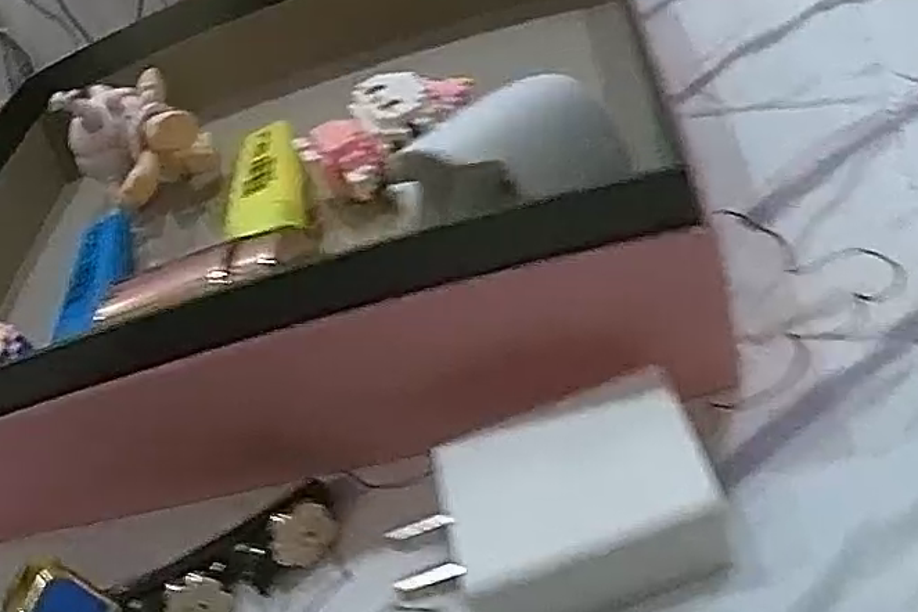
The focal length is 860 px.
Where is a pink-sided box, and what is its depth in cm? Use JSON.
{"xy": [334, 393], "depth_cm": 18.0}
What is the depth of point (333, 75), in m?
0.345
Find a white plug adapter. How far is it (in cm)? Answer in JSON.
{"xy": [576, 518], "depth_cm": 15.5}
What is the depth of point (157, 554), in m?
0.204
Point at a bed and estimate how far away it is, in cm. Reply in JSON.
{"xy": [903, 353], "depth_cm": 18.1}
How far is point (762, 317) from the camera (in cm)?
19.9
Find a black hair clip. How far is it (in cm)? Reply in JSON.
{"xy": [223, 576], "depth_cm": 18.9}
